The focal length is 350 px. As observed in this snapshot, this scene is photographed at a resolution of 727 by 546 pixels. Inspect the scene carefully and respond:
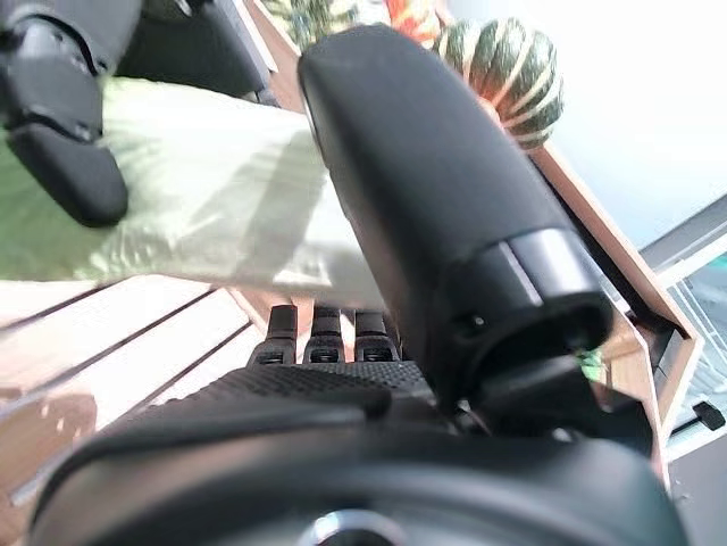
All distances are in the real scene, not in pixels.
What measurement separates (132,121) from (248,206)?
0.06m

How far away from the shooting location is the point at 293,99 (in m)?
0.39

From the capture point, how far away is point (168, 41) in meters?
0.17

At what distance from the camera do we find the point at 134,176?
0.13 metres

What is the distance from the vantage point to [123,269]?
137mm

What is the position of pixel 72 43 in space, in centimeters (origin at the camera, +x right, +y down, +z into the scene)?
(-9.9, -7.7, 11.7)

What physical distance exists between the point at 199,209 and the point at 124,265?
1.56 inches

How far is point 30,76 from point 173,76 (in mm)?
92

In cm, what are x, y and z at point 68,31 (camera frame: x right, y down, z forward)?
(-9.9, -8.0, 11.5)

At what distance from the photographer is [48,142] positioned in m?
0.11

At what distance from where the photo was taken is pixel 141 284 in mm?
440

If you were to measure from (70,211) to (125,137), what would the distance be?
0.03 m

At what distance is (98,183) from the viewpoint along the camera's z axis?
0.409 feet

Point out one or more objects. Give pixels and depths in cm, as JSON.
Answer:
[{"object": "cabbage", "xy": [216, 206], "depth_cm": 12.8}]

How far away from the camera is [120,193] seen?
13.1 centimetres
